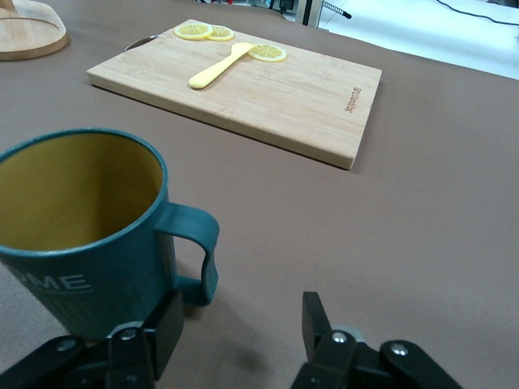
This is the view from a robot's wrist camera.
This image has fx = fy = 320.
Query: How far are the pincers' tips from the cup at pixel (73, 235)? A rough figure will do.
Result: 12 cm
